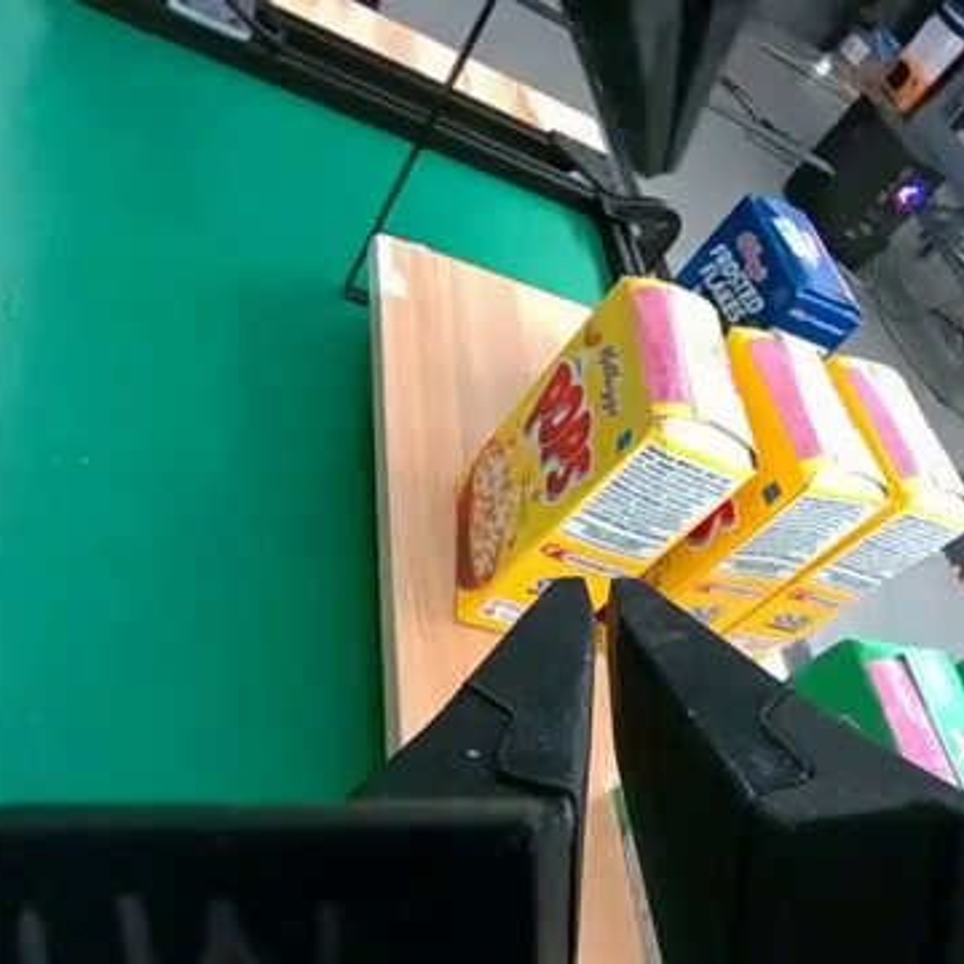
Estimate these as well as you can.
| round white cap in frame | False. |
